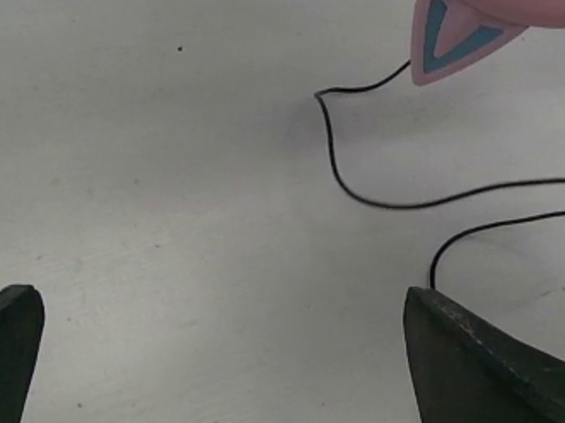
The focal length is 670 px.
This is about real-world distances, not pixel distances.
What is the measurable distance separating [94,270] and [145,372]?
57mm

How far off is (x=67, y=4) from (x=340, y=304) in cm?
24.1

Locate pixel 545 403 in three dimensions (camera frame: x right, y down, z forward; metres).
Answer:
(0.033, 0.024, 0.084)

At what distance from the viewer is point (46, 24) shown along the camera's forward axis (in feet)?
1.270

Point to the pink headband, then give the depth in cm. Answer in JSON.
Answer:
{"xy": [461, 26], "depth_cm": 29.0}

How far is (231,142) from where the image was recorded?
1.243 ft

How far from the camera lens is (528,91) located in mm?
462

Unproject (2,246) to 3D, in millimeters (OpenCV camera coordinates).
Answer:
(-135, 17, 314)

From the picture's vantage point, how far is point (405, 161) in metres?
0.404

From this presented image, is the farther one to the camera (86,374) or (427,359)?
(86,374)

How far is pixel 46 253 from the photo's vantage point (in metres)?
0.318

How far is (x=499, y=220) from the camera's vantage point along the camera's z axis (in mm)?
400

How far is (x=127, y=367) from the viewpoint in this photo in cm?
30.1

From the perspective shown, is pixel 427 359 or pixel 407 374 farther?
pixel 407 374

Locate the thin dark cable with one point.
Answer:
(328, 137)

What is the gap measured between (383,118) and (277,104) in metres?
0.067

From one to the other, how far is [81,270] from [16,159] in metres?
0.071

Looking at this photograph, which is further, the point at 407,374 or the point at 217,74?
the point at 217,74

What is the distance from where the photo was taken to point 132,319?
313mm
